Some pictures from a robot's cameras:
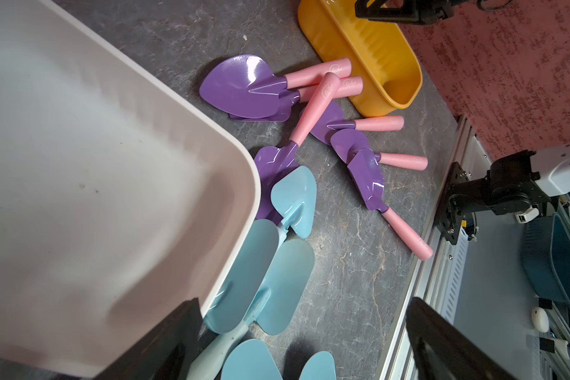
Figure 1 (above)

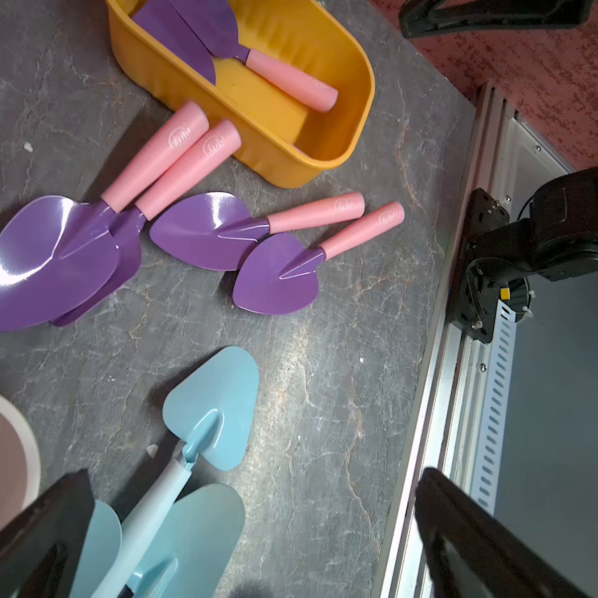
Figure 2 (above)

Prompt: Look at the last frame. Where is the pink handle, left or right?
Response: Left

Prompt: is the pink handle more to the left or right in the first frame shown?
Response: Right

